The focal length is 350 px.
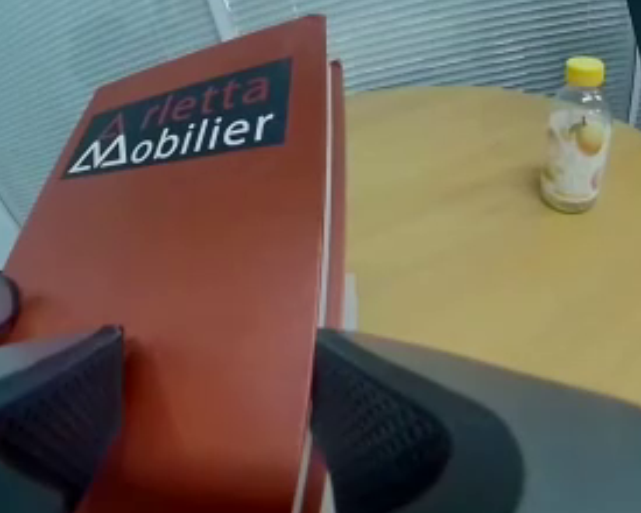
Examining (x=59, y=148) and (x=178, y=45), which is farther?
(x=59, y=148)

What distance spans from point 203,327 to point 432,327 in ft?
0.946

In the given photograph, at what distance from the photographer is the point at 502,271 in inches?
14.91

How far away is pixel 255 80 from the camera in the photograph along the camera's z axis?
121 mm

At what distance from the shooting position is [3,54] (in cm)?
59.7

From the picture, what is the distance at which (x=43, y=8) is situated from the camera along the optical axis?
0.542 metres

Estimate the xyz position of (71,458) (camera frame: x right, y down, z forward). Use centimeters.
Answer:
(-5.4, 5.3, 7.0)

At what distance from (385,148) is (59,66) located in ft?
2.795

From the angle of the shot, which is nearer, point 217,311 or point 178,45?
point 217,311

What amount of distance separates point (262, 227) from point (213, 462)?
0.069 metres

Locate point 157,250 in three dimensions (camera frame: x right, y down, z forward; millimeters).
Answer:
(-53, 0, 110)

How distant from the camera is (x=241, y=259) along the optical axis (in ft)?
0.353

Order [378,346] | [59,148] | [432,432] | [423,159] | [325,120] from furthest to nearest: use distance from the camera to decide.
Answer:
[59,148]
[423,159]
[325,120]
[378,346]
[432,432]

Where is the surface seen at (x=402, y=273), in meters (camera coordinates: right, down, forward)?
(0.088, 0.020, 0.403)

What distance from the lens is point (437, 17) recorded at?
70.3 centimetres

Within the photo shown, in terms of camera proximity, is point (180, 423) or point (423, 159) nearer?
point (180, 423)

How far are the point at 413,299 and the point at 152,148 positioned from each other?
0.315 metres

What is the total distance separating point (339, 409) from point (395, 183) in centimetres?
46.2

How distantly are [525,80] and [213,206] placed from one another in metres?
1.005

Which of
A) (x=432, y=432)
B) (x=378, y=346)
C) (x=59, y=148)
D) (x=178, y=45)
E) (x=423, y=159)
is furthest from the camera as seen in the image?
(x=59, y=148)

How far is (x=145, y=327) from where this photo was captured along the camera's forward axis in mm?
105

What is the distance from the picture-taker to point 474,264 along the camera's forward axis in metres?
0.393

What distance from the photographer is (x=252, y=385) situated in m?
0.098
